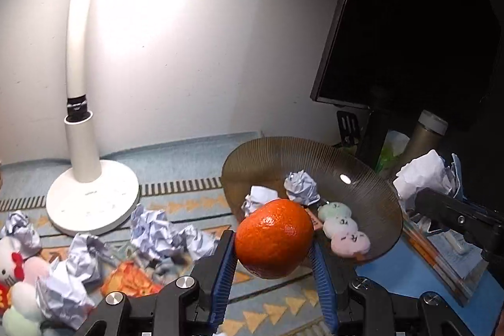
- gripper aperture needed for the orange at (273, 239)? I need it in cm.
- 3.6 cm.
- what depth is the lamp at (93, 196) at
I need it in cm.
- 27.3 cm.
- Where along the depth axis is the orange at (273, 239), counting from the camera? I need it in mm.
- 96 mm.
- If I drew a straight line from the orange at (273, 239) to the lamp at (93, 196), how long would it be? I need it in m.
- 0.307 m.
